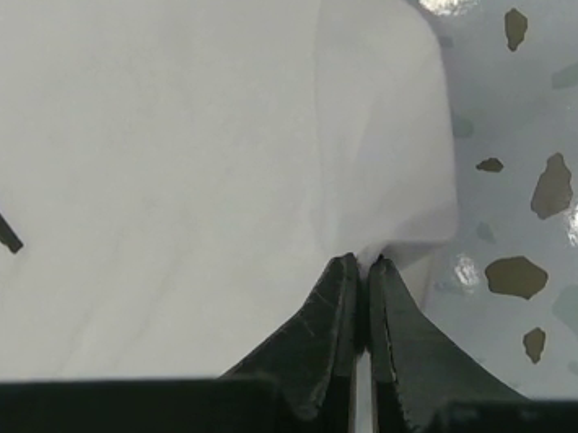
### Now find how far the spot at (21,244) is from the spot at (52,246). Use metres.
0.014 m

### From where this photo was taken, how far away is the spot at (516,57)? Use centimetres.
20.0 cm

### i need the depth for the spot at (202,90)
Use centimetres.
23.8 cm

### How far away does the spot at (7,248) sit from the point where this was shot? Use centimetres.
28.4 cm

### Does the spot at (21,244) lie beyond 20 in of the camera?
nope

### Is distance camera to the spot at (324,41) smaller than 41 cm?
yep

